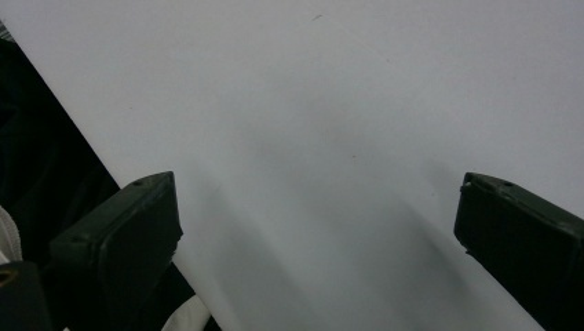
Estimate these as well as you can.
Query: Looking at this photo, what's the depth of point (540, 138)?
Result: ~0.128 metres.
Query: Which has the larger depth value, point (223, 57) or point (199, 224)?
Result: Point (223, 57).
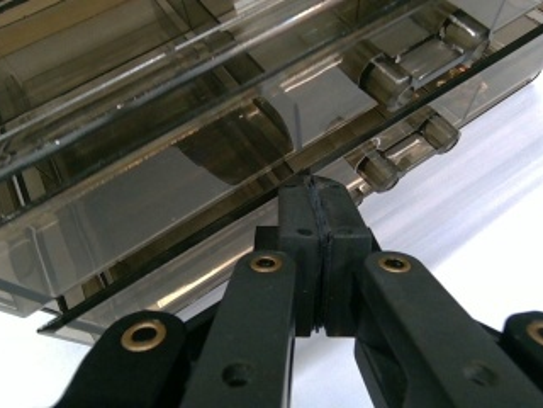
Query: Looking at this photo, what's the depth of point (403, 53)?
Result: ~0.093 metres.
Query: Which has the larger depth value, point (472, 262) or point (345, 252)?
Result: Point (472, 262).
